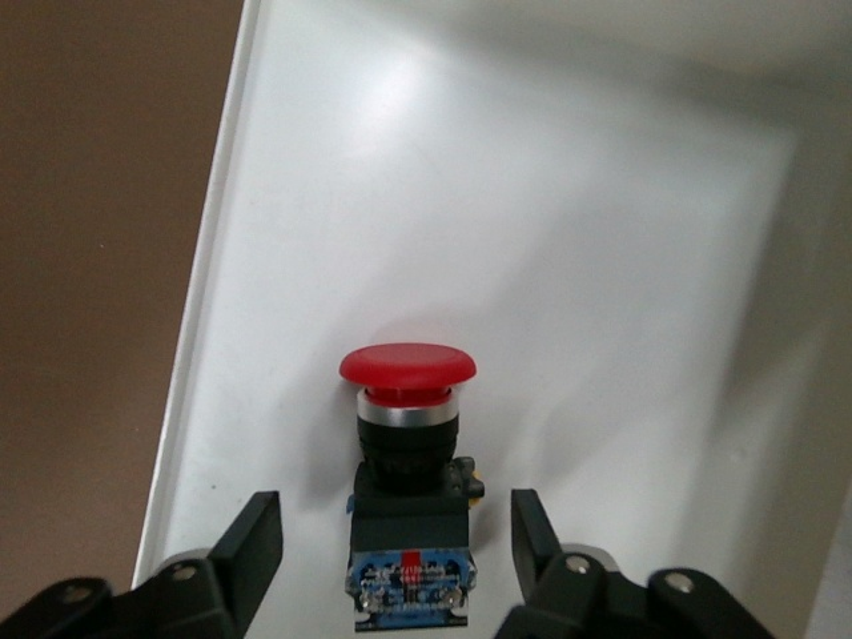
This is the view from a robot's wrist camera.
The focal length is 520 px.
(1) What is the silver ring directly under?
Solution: The red mushroom-shaped cap
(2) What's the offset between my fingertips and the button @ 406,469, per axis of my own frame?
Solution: The gripper-frame move from the fingertips to the button @ 406,469 is 0.2 inches right, 0.8 inches up and 0.8 inches back.
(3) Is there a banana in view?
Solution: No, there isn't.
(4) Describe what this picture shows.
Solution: A red mushroom-head push button with a black and blue body lies in a white tray-like container, with two black gripper fingers reaching in from the bottom edge.
